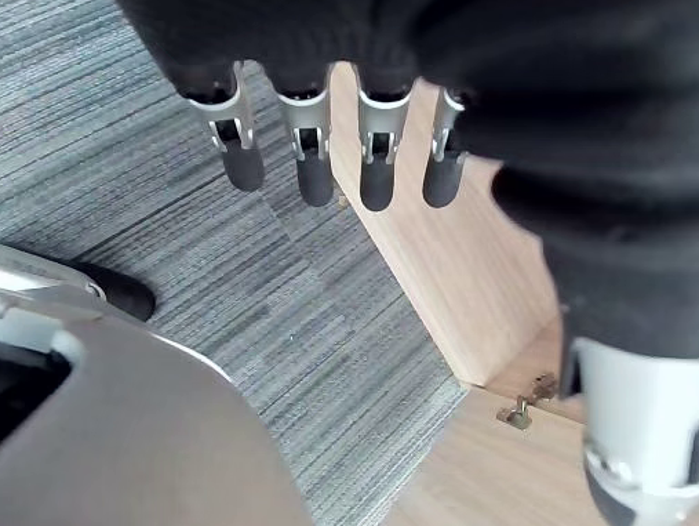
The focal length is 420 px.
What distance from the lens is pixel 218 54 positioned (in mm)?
73

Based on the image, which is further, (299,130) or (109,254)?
(109,254)

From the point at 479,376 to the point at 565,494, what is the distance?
253 mm

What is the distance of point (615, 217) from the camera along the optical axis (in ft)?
0.150

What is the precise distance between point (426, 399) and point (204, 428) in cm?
68.0

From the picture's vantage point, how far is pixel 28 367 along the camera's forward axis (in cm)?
11.7

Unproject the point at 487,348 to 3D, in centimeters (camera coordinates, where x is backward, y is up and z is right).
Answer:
(-70.9, -14.7, 23.9)

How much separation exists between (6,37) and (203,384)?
61.6 cm

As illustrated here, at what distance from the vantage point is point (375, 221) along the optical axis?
667 millimetres

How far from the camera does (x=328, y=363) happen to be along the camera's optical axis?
66.1cm

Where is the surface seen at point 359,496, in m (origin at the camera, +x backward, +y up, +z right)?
(-0.674, -0.381, 0.016)

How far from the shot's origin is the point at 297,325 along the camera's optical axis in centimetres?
64.2

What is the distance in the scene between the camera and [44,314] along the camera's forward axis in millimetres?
118

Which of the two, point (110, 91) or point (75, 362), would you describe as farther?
point (110, 91)

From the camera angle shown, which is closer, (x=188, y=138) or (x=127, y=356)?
(x=127, y=356)

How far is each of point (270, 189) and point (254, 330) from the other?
8.26 inches

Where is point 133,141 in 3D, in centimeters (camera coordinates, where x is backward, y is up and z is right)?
(-56.3, 15.7, -28.0)

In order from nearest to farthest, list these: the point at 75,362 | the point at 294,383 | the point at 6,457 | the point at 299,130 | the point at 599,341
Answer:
the point at 599,341 → the point at 6,457 → the point at 75,362 → the point at 299,130 → the point at 294,383

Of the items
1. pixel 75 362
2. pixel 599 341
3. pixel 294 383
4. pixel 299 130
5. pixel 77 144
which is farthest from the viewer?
pixel 294 383

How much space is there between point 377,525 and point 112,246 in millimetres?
590

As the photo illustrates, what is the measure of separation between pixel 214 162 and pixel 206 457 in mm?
559

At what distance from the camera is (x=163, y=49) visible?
0.074 meters

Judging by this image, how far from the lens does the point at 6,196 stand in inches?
20.11
